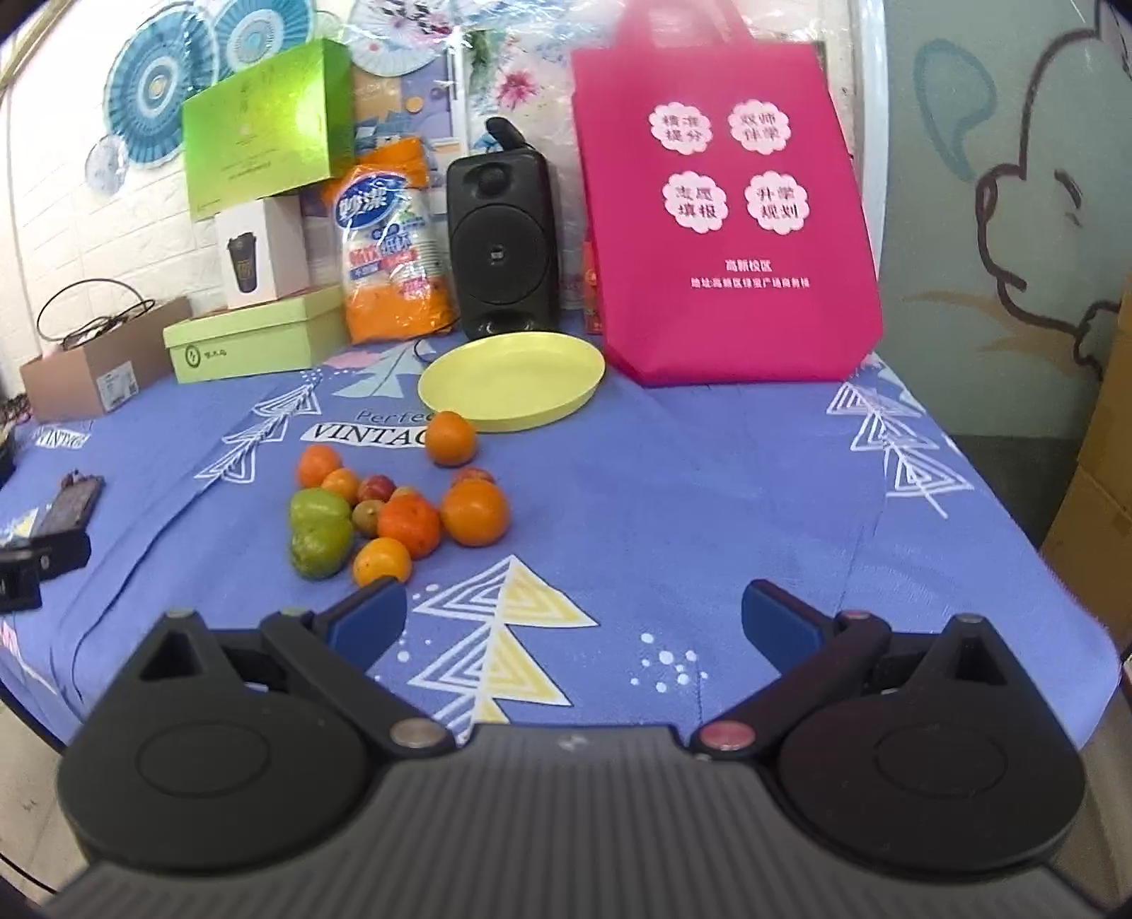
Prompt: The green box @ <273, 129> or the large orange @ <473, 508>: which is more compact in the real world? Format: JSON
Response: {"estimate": "large orange"}

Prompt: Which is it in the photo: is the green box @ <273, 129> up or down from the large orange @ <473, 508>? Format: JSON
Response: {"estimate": "up"}

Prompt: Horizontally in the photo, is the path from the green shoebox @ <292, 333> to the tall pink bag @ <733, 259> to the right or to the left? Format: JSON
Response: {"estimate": "right"}

